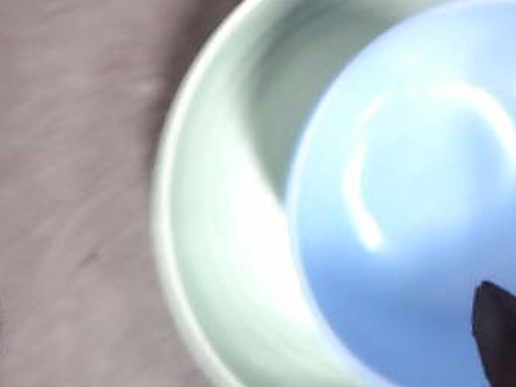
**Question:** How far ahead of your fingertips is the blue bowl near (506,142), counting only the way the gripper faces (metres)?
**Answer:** Something like 0.146 m.

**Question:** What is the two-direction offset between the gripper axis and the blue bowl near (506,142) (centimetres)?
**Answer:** Move the gripper 10.3 cm to the right and 2.4 cm down.

